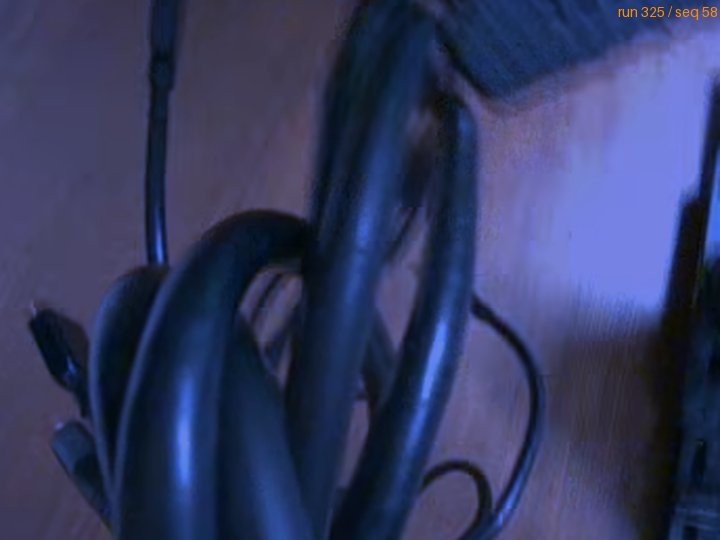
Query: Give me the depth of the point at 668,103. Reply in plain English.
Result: Depth: 21.8 inches.
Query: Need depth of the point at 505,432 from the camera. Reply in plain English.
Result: Close to 17.5 inches.
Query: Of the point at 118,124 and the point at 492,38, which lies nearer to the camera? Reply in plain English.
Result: The point at 492,38 is closest.
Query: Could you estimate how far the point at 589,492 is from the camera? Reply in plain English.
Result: Looks like 16.6 inches.
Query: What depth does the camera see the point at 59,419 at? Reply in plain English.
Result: Maybe 18.7 inches.
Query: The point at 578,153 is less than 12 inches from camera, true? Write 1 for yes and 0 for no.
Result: 0
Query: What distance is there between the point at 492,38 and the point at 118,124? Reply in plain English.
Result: Roughly 22.1 inches in a straight line.
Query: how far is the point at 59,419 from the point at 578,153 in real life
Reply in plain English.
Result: 17.3 inches or so.
